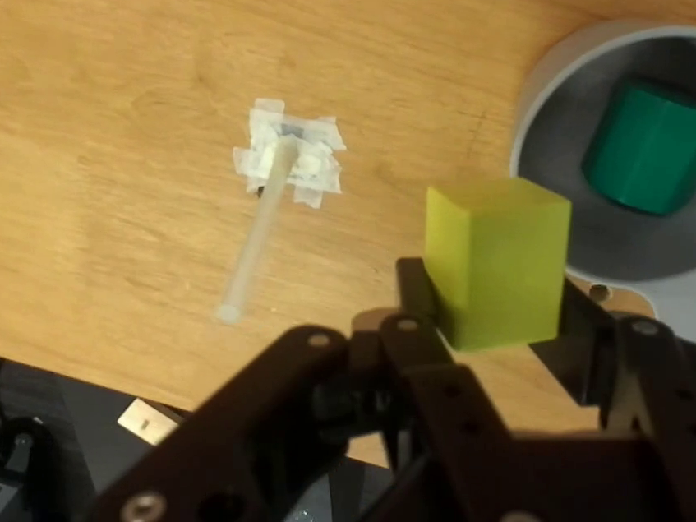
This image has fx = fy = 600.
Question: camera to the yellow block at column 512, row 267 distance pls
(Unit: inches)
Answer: 5.2 in.

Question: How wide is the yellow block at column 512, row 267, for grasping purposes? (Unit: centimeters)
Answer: 3.2 cm.

